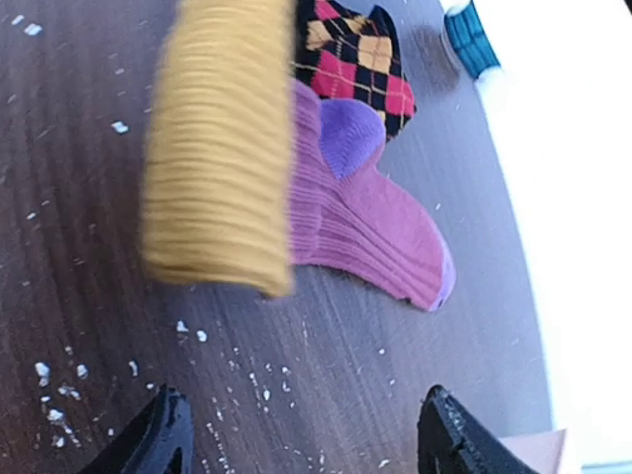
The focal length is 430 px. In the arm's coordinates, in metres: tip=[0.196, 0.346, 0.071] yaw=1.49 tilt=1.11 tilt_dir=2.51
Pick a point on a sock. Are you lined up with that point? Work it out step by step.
Sock: pixel (375, 235)
Spot straight below the gripper: (173, 395)
Offset right in the picture ≈ 0.118 m
Offset up in the picture ≈ 0.086 m
Picture right, in the arm's axes = (cos(yaw), sin(yaw)) = (cos(1.49), sin(1.49)) = (0.081, 0.997)
Picture up, in the arm's axes = (-sin(yaw), cos(yaw)) = (-0.997, 0.081)
Move = offset right × picture right + offset up × picture up = 0.118 × (0.081, 0.997) + 0.086 × (-0.997, 0.081) = (-0.076, 0.125) m
Target = tip + move = (0.196, 0.346) + (-0.076, 0.125) = (0.120, 0.471) m
Length of the move = √((-0.076)² + 0.125²) = 0.146 m
Lined up (within 0.02 m)? 0.146 ≥ 0.02, so no
